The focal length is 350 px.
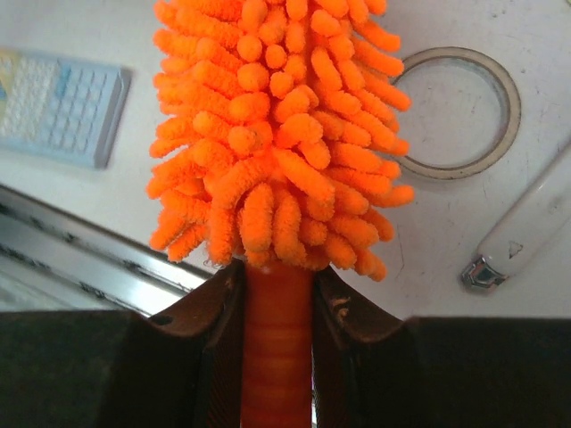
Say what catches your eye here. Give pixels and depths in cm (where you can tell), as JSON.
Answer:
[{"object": "thin orange handle", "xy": [277, 358], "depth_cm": 11.0}, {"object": "tape ring", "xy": [459, 111]}]

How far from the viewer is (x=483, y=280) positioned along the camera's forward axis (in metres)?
0.222

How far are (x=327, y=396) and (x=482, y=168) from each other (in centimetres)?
19.9

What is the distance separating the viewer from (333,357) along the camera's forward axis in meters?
0.074

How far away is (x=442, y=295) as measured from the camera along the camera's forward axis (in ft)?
0.754

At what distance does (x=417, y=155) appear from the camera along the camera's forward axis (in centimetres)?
24.1

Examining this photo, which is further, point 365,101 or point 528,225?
point 528,225

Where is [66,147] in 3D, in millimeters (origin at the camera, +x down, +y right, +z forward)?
(-53, -165, 265)

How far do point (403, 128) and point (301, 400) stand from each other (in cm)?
19.5

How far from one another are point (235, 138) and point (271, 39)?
0.120 ft

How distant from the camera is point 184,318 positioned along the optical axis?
0.259 feet

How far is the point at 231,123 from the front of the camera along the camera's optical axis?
4.25 inches

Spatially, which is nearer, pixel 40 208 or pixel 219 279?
pixel 219 279

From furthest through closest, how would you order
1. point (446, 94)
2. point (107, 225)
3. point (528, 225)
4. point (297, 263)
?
point (107, 225), point (446, 94), point (528, 225), point (297, 263)

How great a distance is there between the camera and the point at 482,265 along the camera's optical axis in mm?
222

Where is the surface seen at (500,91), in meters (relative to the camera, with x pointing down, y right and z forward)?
(-0.085, 0.146, 0.236)

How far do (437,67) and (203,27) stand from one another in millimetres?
194

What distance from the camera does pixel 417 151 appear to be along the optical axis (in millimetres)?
241
